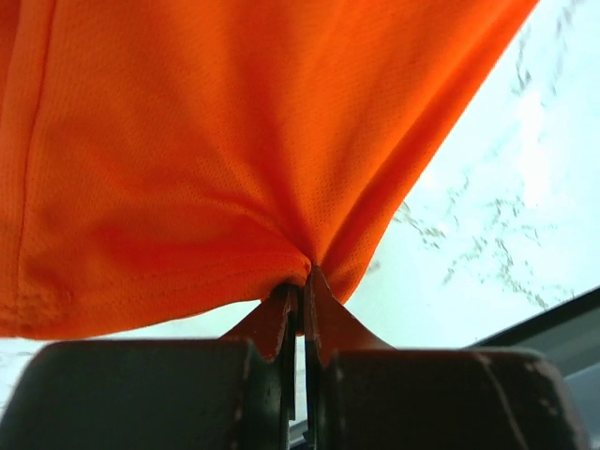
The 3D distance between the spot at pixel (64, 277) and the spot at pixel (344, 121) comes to 4.6 in.
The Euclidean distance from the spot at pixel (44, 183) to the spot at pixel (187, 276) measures 2.2 in.
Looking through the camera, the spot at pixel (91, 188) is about 4.9 in away.
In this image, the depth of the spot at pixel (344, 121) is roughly 5.0 in.
